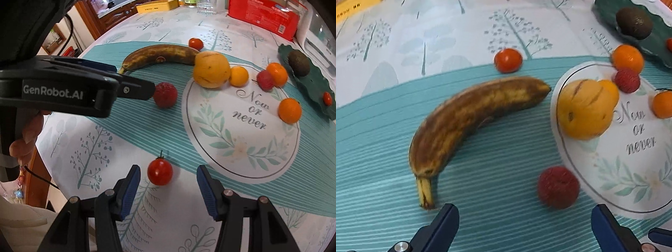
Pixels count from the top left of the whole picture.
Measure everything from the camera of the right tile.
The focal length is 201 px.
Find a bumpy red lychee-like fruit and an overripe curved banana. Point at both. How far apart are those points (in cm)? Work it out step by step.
Bumpy red lychee-like fruit: at (558, 187), depth ≈ 14.5 cm
Overripe curved banana: at (472, 121), depth ≈ 15.6 cm
Difference in the image plane ≈ 8.5 cm
Depth difference = 15.6 − 14.5 = 1.1 cm
Total distance = √(difference in the image plane² + depth difference²) = √(8.5² + 1.1²) = 8.6 cm
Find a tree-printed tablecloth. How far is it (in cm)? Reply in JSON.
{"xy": [445, 18], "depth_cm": 24.3}
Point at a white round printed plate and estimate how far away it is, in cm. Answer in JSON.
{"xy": [647, 181], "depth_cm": 18.6}
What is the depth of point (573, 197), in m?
0.15
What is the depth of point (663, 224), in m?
0.17
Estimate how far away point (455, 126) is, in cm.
14.9
